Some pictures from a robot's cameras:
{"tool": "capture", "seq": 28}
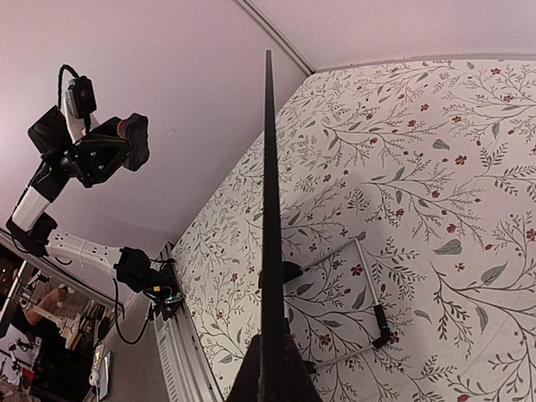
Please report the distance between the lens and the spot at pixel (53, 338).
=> About 102 in
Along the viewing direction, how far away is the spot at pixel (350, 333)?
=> About 12 in
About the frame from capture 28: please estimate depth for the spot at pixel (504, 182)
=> About 10 in
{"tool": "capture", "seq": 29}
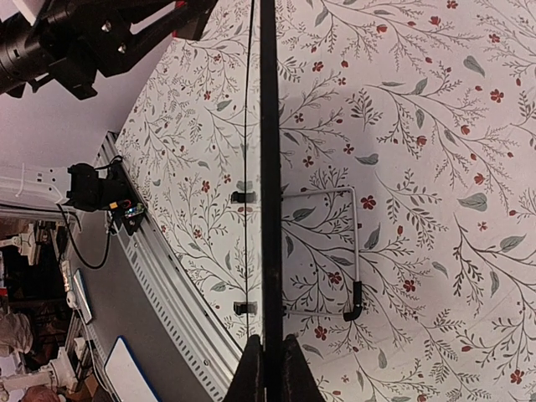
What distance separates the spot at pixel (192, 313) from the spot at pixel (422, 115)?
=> About 18 in
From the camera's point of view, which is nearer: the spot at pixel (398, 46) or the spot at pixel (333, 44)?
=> The spot at pixel (398, 46)
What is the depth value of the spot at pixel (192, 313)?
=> About 17 in
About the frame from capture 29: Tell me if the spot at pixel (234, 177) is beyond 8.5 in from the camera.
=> Yep
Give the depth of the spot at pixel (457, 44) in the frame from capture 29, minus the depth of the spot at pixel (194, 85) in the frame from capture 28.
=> -20 in
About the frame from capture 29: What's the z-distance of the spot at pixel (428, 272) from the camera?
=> About 10 in
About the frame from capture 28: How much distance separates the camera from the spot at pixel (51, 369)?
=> About 95 in
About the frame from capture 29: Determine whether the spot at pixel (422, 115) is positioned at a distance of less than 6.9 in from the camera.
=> Nope
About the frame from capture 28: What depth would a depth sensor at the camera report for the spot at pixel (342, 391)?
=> About 10 in
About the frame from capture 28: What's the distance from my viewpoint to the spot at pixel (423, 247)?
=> About 12 in
